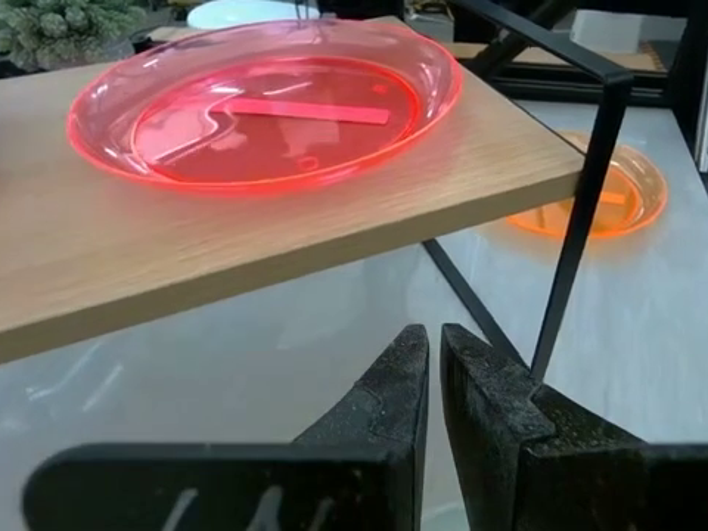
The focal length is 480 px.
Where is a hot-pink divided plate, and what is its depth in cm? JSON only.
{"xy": [261, 108], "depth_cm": 21.1}
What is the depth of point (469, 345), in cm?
9.2
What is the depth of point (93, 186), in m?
0.175
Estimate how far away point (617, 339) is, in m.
0.296
